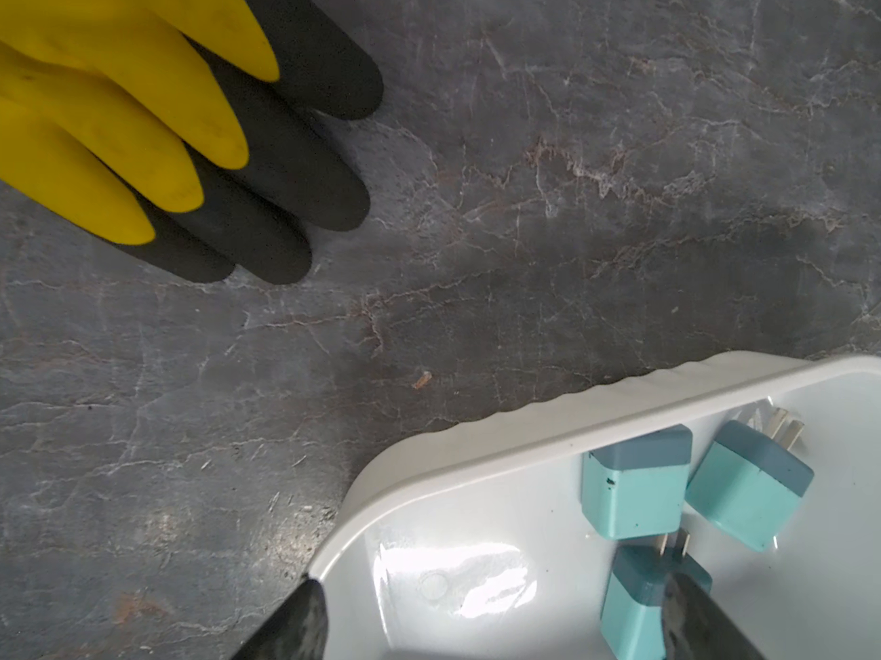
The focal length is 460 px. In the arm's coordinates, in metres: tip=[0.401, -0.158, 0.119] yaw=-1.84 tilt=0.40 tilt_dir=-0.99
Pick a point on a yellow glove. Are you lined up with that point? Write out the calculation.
Yellow glove: pixel (45, 66)
Spot straight below the gripper: (421, 448)
Offset right in the image ≈ -0.103 m
Offset up in the image ≈ 0.120 m
Image right, in the arm's axes = (cos(yaw), sin(yaw)) = (cos(-1.84), sin(-1.84)) = (-0.266, -0.964)
Image up, in the arm's axes = (-sin(yaw), cos(yaw)) = (0.964, -0.266)
Move = offset right · image right + offset up · image up = -0.103 · (-0.266, -0.964) + 0.120 · (0.964, -0.266) = (0.143, 0.067) m
Target = tip + move = (0.401, -0.158) + (0.143, 0.067) = (0.544, -0.091) m
Length of the move = √(0.143² + 0.067²) = 0.158 m
Lined up (within 0.02 m)? 0.158 ≥ 0.02, so no
